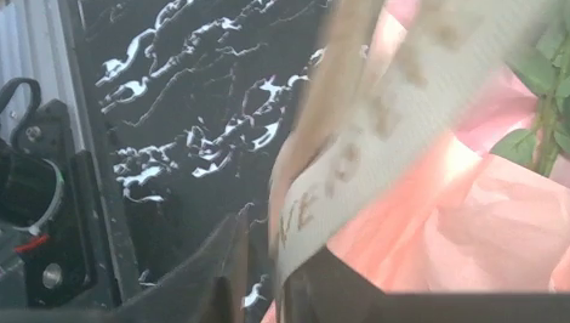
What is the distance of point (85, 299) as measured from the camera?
0.41 meters

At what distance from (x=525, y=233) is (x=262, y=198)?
0.20 meters

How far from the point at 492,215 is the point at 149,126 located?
0.30 meters

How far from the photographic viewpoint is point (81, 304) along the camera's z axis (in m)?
0.41

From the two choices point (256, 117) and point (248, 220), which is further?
point (256, 117)

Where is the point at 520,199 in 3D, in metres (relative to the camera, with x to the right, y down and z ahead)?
(0.092, 0.015, 0.207)

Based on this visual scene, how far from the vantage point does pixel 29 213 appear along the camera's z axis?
42.4 cm

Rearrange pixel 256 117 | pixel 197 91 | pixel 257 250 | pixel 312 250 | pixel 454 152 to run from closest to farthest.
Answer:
pixel 312 250 < pixel 454 152 < pixel 257 250 < pixel 256 117 < pixel 197 91

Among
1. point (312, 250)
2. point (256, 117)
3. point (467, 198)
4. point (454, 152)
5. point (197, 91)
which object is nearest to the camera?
point (312, 250)

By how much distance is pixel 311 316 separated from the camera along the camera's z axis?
7.7cm

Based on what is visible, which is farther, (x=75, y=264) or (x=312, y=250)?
(x=75, y=264)

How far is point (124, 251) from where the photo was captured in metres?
0.41

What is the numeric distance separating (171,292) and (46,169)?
39.7 cm

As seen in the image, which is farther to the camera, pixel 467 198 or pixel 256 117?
pixel 256 117

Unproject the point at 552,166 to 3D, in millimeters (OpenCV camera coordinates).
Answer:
(135, 3, 269)

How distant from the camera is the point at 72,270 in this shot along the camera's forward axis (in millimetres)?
419

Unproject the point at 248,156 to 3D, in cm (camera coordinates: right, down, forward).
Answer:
(-2.7, -0.4, 38.3)

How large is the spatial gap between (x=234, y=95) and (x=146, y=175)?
98 mm

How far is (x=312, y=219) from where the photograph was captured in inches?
4.14

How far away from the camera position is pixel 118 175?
0.44 metres

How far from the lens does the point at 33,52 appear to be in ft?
1.84

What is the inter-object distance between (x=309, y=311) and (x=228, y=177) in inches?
12.17
